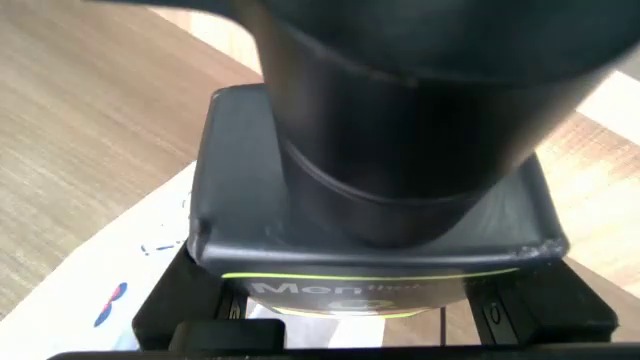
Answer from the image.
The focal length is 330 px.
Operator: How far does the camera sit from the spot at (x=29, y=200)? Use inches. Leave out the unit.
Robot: 10.9
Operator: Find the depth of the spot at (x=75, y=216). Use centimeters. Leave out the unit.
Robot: 28.0
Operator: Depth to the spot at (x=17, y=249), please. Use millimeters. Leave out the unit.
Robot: 255
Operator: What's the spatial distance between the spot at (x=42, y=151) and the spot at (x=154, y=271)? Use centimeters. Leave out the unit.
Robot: 17.8
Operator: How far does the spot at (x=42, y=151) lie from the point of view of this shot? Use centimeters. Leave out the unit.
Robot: 30.3
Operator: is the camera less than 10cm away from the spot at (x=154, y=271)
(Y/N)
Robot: N
